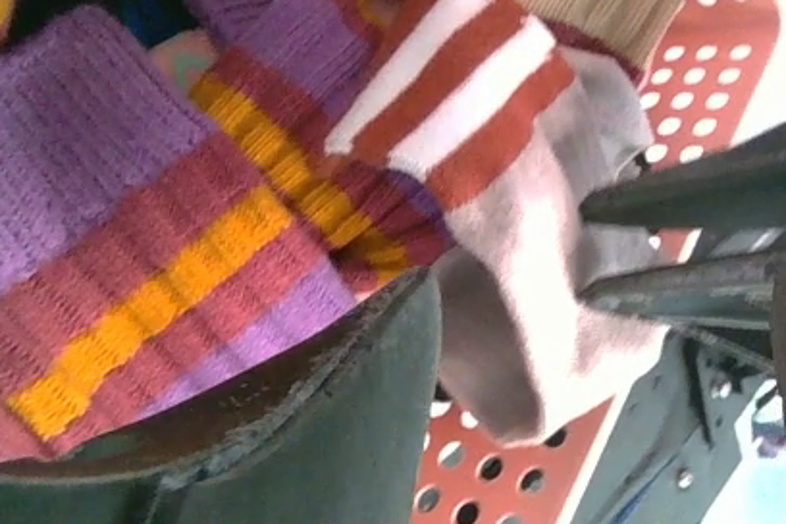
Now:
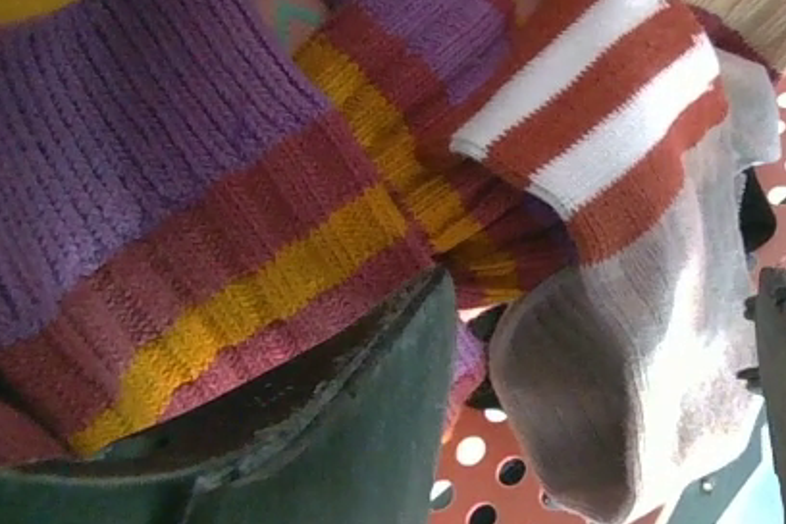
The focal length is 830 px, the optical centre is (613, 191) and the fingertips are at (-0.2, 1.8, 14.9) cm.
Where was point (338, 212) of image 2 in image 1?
[229, 213]
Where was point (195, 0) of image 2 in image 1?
[96, 55]
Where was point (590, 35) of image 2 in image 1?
[429, 35]
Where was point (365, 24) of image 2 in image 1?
[245, 61]
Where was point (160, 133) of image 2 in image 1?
[76, 165]
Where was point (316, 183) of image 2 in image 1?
[209, 191]
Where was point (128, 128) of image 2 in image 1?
[49, 163]
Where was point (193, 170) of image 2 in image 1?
[105, 191]
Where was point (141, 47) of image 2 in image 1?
[55, 98]
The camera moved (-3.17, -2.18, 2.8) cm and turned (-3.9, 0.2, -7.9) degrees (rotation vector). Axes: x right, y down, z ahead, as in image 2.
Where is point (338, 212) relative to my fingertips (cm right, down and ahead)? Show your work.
In image 1: (229, 213)
Lens distortion: small
Without the rotation = (229, 213) rotated by (3.9, -0.2, 7.9) degrees = (229, 103)
Disparity in x = 229 - 338 = -109 px
Pixels from centre = 229 - 613 = -384 px
Depth = (focal length × move right - pixels from centre × move ahead) / disparity = (830 × (-3.17) - (-384) × 2.8) / (-109) = (-2631.1 - (-1075.2)) / (-109) = -1555.9 / (-109) = 14.3 cm
Right of the camera = (x - centre x) × depth / focal length = (338 - 613) × 14.3 / 830 = -4.7 cm
Down from the camera = (y - centre y) × depth / focal length = (212 - 191) × 14.3 / 830 = 0.4 cm
Offset = (right, down, depth) - fingertips = (-4.7, 0.4, 14.3) - (-0.2, 1.8, 14.9) = (-4.5, -1.4, -0.6) cm
Between the fingers? maybe
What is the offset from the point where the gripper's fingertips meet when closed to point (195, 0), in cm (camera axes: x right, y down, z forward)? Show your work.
In image 1: (96, 55)
Lens distortion: small
Without the rotation = (96, 55) rotated by (3.9, -0.2, 7.9) degrees = (111, -76)
Disparity in x = 111 - 195 = -84 px
Pixels from centre = 111 - 613 = -502 px
Depth = (focal length × move right - pixels from centre × move ahead) / disparity = (830 × (-3.17) - (-502) × 2.8) / (-84) = (-2631.1 - (-1405.6)) / (-84) = -1225.5 / (-84) = 14.6 cm
Right of the camera = (x - centre x) × depth / focal length = (195 - 613) × 14.6 / 830 = -7.4 cm
Down from the camera = (y - centre y) × depth / focal length = (0 - 191) × 14.6 / 830 = -3.4 cm
Offset = (right, down, depth) - fingertips = (-7.4, -3.4, 14.6) - (-0.2, 1.8, 14.9) = (-7.2, -5.2, -0.3) cm
Between the fingers? no
